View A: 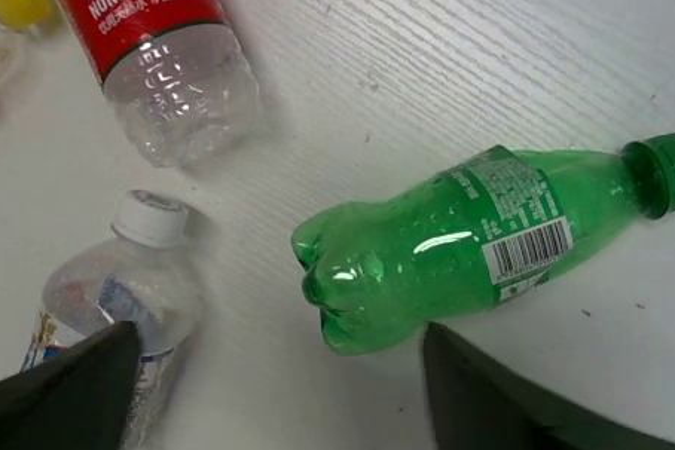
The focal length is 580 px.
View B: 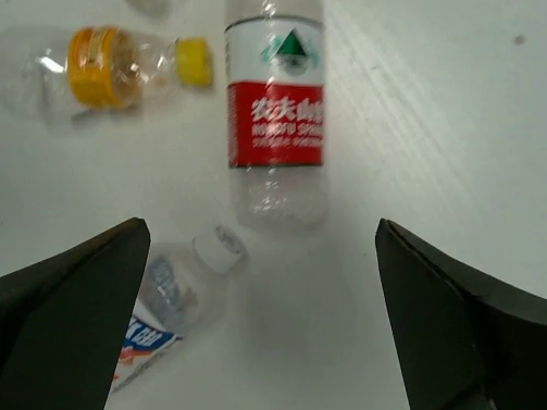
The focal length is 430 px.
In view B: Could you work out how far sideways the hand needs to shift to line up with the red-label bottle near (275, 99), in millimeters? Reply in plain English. 3 millimeters right.
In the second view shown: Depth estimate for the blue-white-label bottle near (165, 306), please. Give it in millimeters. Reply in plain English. 270 millimeters or so.
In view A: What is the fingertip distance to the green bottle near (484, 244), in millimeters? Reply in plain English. 95 millimeters in a straight line.
